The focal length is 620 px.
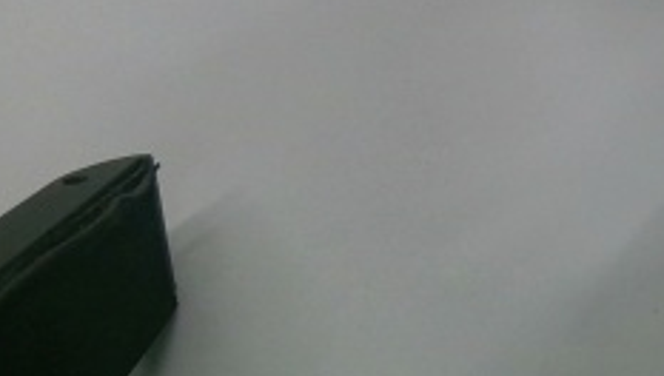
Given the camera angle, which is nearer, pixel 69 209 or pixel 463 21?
pixel 69 209

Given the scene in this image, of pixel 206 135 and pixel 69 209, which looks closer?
pixel 69 209

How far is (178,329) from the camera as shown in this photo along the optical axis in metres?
0.096

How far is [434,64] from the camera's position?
0.111m

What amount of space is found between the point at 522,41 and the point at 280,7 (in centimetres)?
4.6

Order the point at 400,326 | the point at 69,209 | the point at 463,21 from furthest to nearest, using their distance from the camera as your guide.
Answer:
the point at 463,21
the point at 400,326
the point at 69,209

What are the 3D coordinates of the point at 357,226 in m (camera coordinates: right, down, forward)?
(0.005, 0.006, 0.101)

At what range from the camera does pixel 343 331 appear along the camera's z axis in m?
0.095

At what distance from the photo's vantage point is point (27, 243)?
0.067m

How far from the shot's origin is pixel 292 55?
11.6 centimetres

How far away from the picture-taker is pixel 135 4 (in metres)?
0.126

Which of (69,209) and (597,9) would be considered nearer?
(69,209)

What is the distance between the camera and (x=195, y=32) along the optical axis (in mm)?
121

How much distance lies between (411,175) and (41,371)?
60 millimetres

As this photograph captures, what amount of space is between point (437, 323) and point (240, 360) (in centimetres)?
3.0

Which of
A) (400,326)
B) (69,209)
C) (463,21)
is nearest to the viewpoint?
(69,209)

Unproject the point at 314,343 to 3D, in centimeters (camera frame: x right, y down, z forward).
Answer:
(-0.2, 2.4, 9.5)

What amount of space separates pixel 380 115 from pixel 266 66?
0.077 ft

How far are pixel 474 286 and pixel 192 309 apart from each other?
0.043 meters

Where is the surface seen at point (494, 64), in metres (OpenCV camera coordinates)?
(0.030, -0.023, 0.110)

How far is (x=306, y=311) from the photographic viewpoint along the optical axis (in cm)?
9.7

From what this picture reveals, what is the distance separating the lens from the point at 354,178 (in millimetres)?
105
